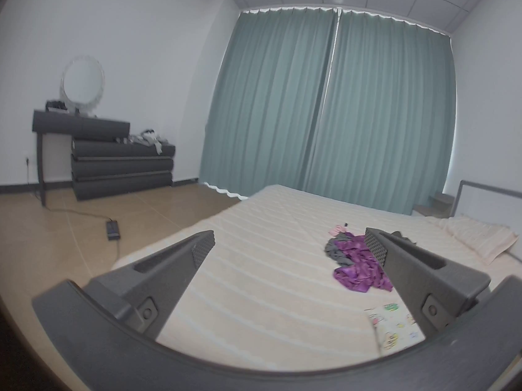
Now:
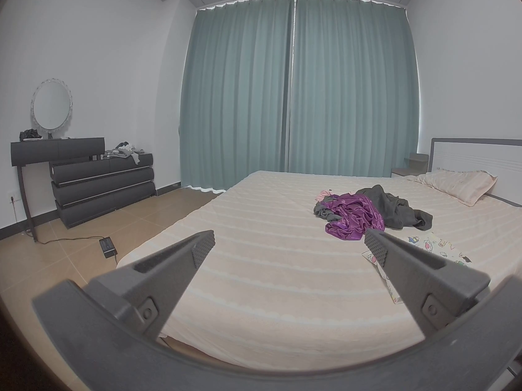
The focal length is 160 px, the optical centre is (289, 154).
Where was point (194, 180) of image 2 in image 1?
[212, 179]
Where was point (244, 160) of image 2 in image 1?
[264, 170]
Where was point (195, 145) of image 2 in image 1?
[219, 145]
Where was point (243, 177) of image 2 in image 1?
[260, 186]
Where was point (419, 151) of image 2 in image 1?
[445, 191]
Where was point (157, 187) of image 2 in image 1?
[174, 179]
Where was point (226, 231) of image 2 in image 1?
[229, 253]
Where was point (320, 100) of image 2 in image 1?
[351, 122]
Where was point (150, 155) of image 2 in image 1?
[173, 147]
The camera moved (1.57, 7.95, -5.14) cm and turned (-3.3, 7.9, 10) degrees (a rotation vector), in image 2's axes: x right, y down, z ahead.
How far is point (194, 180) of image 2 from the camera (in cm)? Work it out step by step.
Match in image 1: (212, 179)
Lens distortion: too large to triangulate
Depth by eye ≈ 207.2 cm
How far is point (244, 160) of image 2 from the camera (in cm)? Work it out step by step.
Match in image 1: (264, 170)
Lens distortion: small
Without the rotation = (264, 170) rotated by (3.3, -7.9, -10) degrees = (244, 167)
Disparity in y = 167 − 160 = 7 px, too small to triangulate
Depth by eye ≈ 198.8 cm
